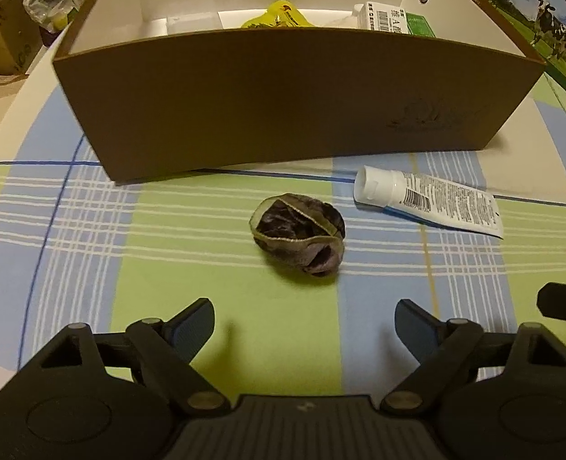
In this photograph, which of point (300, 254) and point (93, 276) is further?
point (93, 276)

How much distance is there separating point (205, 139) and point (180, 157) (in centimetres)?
2.6

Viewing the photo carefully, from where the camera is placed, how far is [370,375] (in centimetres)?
19.1

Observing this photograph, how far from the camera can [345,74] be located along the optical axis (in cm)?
18.0

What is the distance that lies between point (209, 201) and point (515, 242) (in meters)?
0.256

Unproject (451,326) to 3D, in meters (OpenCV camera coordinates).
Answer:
(0.054, 0.032, 0.097)

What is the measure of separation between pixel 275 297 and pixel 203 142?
0.112m

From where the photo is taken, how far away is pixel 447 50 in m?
0.167

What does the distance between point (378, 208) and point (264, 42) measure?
0.148 m

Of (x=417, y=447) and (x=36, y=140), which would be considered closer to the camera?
(x=417, y=447)

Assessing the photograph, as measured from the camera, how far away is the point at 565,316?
0.406 feet

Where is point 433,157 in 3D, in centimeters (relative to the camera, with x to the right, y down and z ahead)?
(13.3, -6.4, 27.3)

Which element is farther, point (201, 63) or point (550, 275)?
point (550, 275)

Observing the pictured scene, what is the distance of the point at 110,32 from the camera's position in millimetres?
215

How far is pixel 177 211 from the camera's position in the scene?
0.233 m

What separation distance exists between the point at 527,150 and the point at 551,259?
0.435 feet

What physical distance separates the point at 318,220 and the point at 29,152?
271 millimetres

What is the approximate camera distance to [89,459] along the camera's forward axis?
0.040 metres

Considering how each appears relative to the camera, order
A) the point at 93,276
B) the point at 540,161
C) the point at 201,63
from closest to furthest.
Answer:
the point at 201,63, the point at 93,276, the point at 540,161

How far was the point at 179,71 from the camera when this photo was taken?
0.159 m

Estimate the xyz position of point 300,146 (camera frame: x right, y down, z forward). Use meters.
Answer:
(0.012, -0.061, 0.241)

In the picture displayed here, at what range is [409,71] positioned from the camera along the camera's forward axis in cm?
18.3

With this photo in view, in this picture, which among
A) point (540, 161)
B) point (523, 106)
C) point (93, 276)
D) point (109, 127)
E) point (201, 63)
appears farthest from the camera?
point (523, 106)
